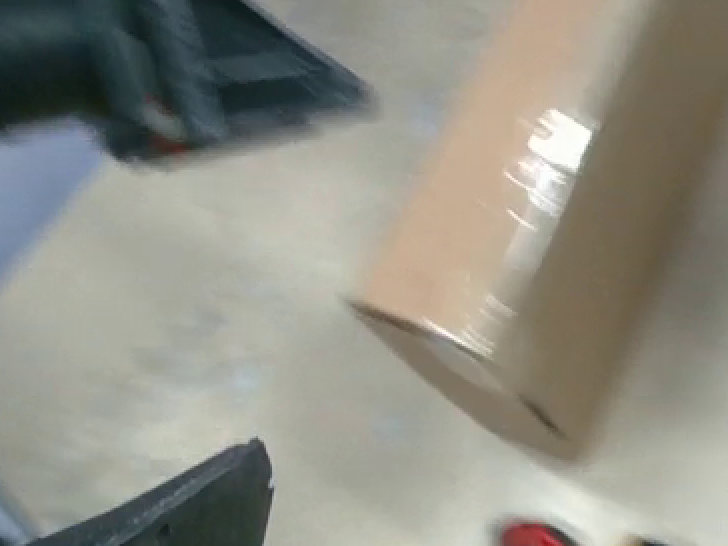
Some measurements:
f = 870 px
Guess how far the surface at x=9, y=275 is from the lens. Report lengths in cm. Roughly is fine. I'd say 69 centimetres.
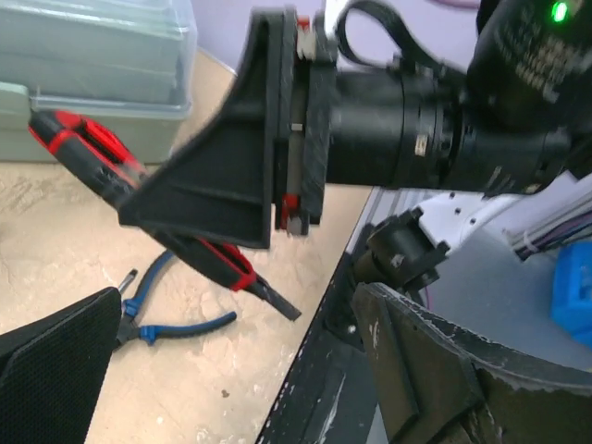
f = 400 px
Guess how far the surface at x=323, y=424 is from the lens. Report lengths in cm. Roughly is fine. I'd say 44 centimetres.
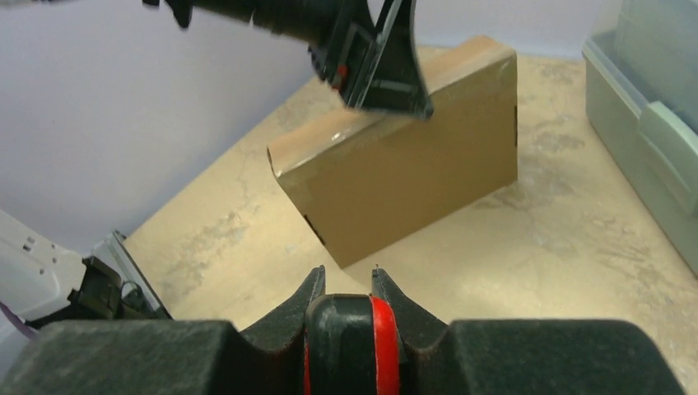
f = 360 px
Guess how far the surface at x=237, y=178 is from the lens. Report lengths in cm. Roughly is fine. I'd say 68 centimetres.
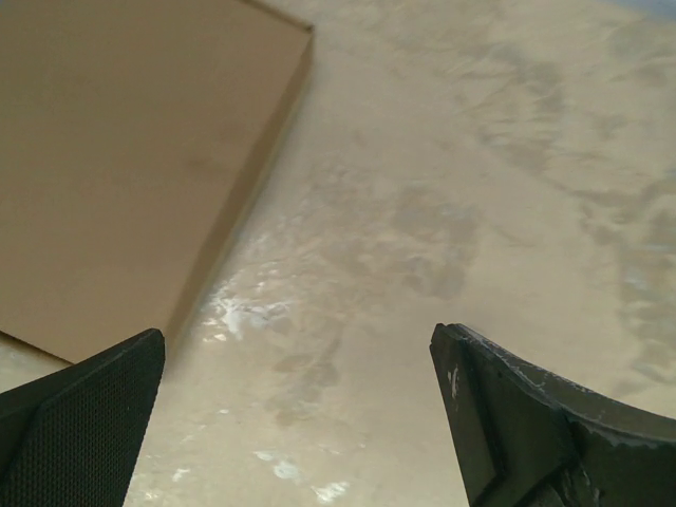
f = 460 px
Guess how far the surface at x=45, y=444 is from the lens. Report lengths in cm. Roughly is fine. I'd say 8 centimetres.
